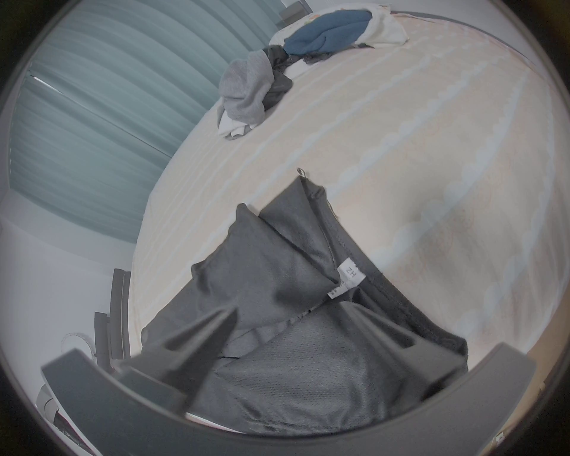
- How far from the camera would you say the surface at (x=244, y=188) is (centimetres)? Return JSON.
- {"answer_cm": 22.8}
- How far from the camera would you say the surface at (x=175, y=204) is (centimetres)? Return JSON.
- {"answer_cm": 43.1}
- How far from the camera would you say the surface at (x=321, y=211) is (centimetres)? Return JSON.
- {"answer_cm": 14.3}
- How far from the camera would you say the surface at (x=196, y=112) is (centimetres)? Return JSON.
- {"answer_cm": 101.6}
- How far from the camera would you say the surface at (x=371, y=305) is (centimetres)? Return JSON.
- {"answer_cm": 9.0}
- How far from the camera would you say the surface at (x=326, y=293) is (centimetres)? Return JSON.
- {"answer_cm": 11.2}
